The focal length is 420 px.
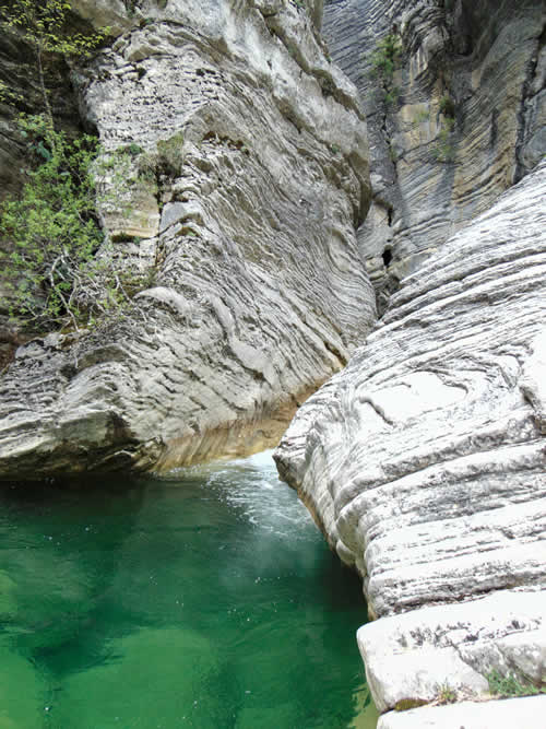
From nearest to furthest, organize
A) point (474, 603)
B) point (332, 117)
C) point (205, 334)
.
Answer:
1. point (474, 603)
2. point (205, 334)
3. point (332, 117)

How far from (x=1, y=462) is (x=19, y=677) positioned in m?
3.09

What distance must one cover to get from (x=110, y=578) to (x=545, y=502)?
3.53m

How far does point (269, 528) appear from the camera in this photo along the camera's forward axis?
515 centimetres

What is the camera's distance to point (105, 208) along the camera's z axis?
725 centimetres

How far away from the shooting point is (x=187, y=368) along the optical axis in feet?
20.9

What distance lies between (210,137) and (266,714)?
29.8ft

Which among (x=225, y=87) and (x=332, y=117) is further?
(x=332, y=117)

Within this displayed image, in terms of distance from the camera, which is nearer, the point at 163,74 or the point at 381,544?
the point at 381,544

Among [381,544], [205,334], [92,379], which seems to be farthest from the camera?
[205,334]

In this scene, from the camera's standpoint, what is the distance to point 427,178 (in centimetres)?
1406

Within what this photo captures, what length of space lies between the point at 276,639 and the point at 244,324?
521 cm

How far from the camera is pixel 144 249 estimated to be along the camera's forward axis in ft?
23.6

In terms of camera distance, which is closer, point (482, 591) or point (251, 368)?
point (482, 591)

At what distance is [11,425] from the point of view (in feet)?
17.0

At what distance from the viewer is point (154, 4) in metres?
8.86

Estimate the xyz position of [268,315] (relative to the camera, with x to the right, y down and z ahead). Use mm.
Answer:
(-95, -946, 8133)

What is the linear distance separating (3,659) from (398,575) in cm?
259

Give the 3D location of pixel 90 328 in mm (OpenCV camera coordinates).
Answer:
(-2696, -531, 6227)

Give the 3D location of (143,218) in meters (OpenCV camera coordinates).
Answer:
(-2.28, -2.57, 7.43)

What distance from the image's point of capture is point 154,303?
6309 millimetres

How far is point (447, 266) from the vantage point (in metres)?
4.73

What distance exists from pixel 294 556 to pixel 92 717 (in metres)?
2.46
